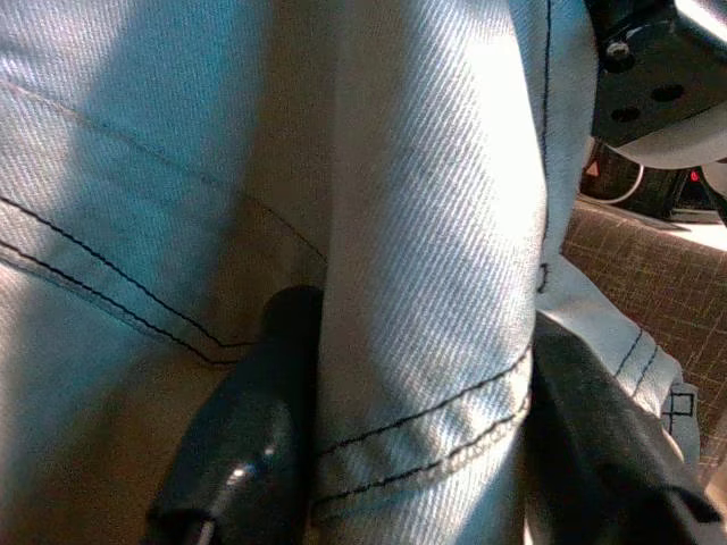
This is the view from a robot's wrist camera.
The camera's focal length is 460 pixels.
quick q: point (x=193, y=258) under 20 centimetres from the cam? Yes.
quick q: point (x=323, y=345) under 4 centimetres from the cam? No.
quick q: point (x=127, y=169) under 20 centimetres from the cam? Yes.
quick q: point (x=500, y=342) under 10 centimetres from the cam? Yes.
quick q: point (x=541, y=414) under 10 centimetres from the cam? Yes.
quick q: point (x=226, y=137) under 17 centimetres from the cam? Yes.
